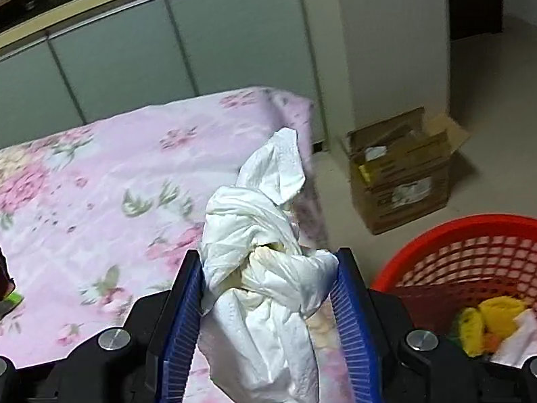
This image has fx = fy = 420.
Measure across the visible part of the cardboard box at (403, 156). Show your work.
True span ≈ 29.7 cm
Opposite edges: (390, 118), (425, 215)
Span in pixels = √((425 − 390)² + (215 − 118)²) = 103 px
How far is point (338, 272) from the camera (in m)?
0.109
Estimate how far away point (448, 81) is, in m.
1.123
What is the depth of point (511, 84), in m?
1.594
